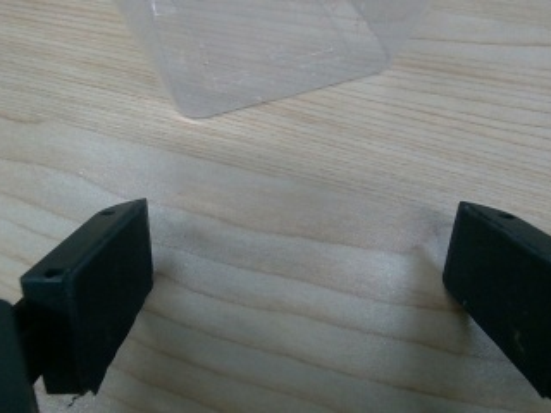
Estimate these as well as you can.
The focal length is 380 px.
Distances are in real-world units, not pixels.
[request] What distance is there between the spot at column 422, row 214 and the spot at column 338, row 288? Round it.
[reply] 0.03 meters
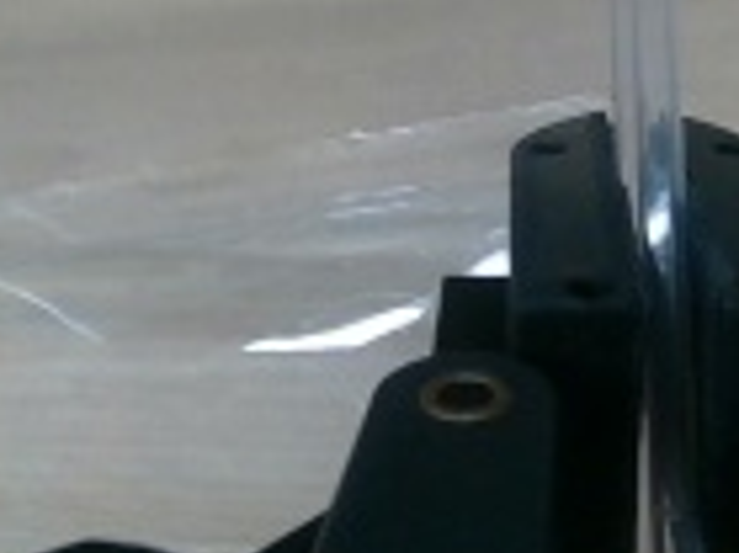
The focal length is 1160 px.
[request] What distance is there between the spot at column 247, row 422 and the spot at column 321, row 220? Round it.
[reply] 0.04 meters
